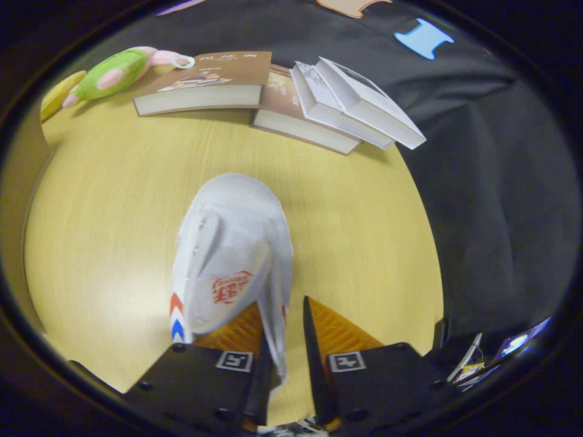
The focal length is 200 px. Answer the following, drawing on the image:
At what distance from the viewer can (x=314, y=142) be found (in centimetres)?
28.1

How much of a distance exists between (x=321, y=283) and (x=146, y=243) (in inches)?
7.35

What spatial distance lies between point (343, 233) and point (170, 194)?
205mm

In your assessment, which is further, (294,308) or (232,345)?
(294,308)

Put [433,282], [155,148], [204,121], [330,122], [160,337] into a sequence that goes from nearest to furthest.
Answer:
[160,337]
[155,148]
[204,121]
[330,122]
[433,282]

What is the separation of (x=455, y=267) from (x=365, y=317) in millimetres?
506

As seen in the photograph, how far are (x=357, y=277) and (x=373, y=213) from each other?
0.114 metres

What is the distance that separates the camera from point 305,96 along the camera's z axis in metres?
0.239

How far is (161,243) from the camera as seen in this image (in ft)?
0.497

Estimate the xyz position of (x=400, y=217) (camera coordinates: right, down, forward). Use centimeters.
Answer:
(18.8, -0.3, 30.8)

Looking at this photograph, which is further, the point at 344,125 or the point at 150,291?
the point at 344,125

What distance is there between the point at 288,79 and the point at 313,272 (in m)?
0.377

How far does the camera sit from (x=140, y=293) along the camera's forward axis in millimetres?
126

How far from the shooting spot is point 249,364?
5.7 cm

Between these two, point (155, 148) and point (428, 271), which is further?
point (428, 271)

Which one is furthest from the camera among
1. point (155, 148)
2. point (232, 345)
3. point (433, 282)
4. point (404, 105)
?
point (404, 105)

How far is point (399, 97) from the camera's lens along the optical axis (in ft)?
1.700

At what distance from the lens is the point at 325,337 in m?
0.088

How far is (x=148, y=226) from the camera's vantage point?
0.494ft

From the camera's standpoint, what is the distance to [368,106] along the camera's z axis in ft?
0.701

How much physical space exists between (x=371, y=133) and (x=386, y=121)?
3.7 centimetres

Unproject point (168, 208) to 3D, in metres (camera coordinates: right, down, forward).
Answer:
(-0.118, -0.012, 0.165)

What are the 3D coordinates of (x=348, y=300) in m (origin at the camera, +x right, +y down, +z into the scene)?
(0.069, 0.113, 0.215)
